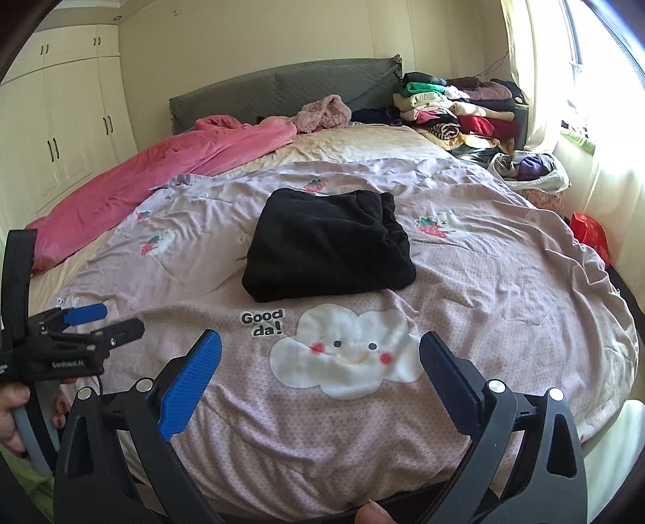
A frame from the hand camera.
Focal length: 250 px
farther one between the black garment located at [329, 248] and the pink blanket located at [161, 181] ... The pink blanket
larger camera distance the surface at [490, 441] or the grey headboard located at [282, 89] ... The grey headboard located at [282, 89]
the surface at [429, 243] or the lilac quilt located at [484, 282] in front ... The lilac quilt located at [484, 282]
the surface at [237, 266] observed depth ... 36 cm
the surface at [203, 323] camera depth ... 26 cm
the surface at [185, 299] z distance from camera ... 31 cm
